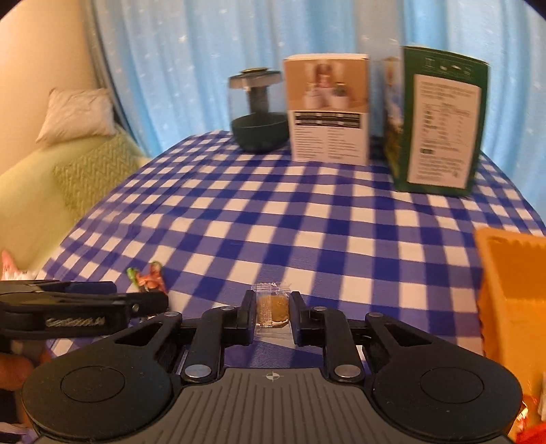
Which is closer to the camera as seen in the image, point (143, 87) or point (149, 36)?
point (149, 36)

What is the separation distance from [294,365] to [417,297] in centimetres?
12.6

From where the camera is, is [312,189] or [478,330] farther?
[312,189]

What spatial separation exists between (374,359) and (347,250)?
19.3 cm

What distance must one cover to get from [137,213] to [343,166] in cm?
35.0

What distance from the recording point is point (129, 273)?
261 mm

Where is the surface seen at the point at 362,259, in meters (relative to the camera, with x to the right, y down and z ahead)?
(0.091, 0.023, 0.246)

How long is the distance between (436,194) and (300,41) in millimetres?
549

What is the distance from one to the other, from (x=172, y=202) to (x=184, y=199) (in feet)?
0.07

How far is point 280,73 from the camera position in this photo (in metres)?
0.42

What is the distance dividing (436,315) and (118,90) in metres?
1.52

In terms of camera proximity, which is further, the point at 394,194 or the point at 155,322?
the point at 394,194

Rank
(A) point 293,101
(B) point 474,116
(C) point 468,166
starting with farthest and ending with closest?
(A) point 293,101
(C) point 468,166
(B) point 474,116

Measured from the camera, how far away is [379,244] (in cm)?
25.8

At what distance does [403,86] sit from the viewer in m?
0.24

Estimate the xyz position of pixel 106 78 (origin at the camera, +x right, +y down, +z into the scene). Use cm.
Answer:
(-90.3, -86.2, 96.9)

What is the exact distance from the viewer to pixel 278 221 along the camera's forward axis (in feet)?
1.01

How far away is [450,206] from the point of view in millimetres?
289

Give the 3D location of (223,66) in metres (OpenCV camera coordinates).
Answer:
(-0.166, -0.578, 0.716)

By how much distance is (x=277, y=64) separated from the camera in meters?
0.62

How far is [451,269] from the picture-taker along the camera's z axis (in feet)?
0.70

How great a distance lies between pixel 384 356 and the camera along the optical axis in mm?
65

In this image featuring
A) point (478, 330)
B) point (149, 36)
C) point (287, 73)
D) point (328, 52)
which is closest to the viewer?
point (478, 330)
